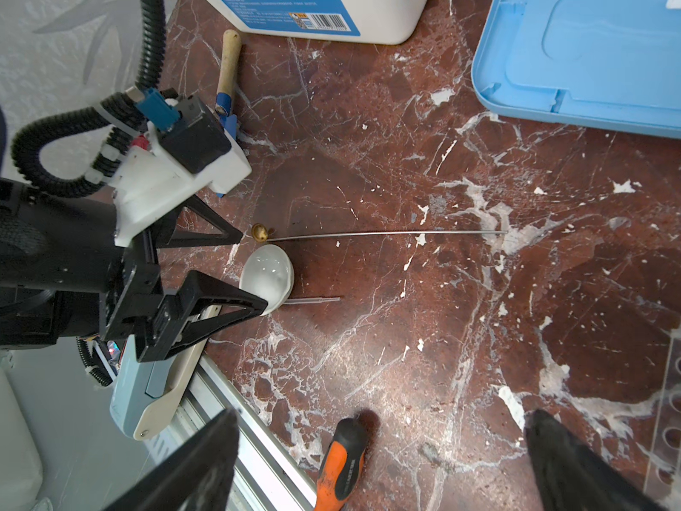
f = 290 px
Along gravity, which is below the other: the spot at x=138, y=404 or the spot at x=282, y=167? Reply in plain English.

The spot at x=282, y=167 is lower.

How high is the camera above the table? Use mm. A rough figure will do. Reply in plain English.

It's 234 mm up.

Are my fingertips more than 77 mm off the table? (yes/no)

yes

